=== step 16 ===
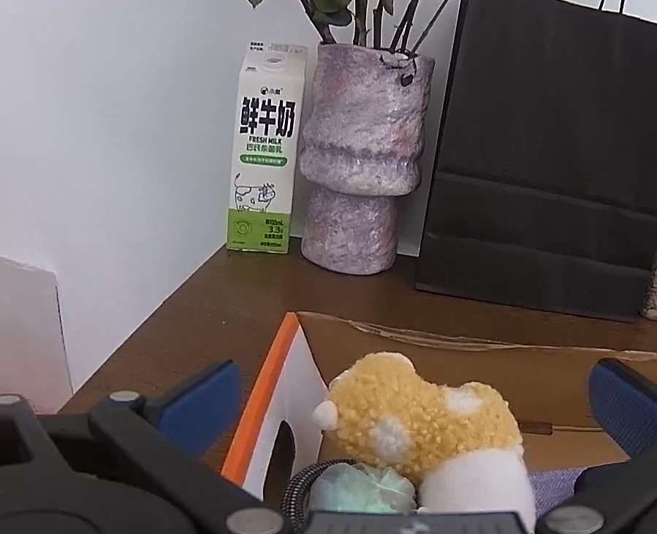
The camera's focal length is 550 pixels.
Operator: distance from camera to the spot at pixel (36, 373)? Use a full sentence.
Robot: The estimated depth of the spot at pixel (36, 373) from the camera is 928 mm.
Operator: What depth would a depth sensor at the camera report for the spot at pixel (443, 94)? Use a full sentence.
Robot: In camera coordinates, the spot at pixel (443, 94) has a depth of 573 mm.
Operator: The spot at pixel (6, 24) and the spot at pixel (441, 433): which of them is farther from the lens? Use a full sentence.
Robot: Ranking the spot at pixel (6, 24) and the spot at pixel (441, 433) by depth, the farther comes out as the spot at pixel (6, 24).
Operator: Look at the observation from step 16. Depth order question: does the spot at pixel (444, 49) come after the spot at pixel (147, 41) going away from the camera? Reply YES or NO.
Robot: NO
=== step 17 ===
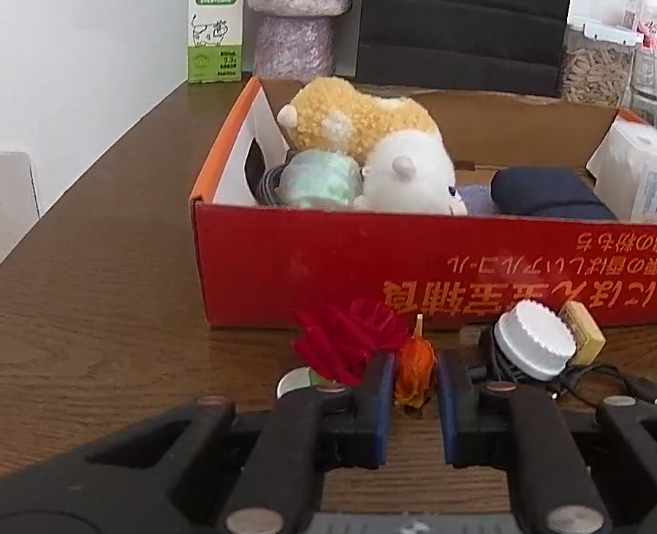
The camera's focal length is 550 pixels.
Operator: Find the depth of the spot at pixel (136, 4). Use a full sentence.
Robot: Seen from the camera, the spot at pixel (136, 4) lies at a depth of 704 mm.
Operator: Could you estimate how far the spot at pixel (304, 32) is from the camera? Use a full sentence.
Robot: The estimated depth of the spot at pixel (304, 32) from the camera is 619 mm.
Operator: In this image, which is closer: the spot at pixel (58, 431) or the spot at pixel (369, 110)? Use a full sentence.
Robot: From the camera's viewpoint, the closer of the spot at pixel (58, 431) and the spot at pixel (369, 110) is the spot at pixel (58, 431).
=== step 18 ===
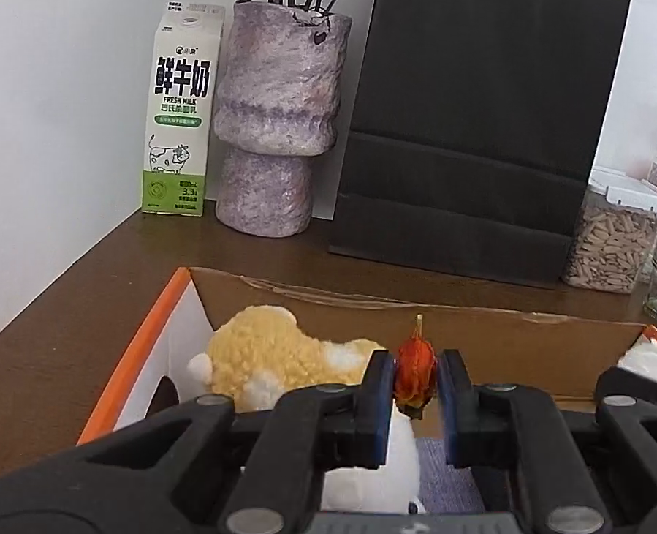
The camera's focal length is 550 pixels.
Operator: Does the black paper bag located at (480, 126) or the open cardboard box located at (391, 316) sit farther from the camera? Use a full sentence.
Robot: Out of the black paper bag located at (480, 126) and the open cardboard box located at (391, 316), the one further from the camera is the black paper bag.
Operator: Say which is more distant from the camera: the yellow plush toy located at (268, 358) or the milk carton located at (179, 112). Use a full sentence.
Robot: Given the yellow plush toy located at (268, 358) and the milk carton located at (179, 112), the farther one from the lens is the milk carton.
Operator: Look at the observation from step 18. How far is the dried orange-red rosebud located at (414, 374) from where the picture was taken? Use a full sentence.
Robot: The dried orange-red rosebud located at (414, 374) appears at a camera distance of 148 mm.
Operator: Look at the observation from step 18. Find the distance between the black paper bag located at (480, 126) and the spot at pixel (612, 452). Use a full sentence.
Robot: The 3D distance between the black paper bag located at (480, 126) and the spot at pixel (612, 452) comes to 473 mm.
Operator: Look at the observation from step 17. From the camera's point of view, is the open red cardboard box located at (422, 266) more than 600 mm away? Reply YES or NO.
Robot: NO
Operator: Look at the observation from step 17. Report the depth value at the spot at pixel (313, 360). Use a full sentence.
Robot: From the lens, the spot at pixel (313, 360) is about 217 mm away.
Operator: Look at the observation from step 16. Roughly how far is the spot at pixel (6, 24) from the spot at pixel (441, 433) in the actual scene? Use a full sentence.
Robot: The segment joining the spot at pixel (6, 24) and the spot at pixel (441, 433) has a length of 855 mm.
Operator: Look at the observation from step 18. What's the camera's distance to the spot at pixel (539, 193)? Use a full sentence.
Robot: The spot at pixel (539, 193) lies at roughly 521 mm from the camera.
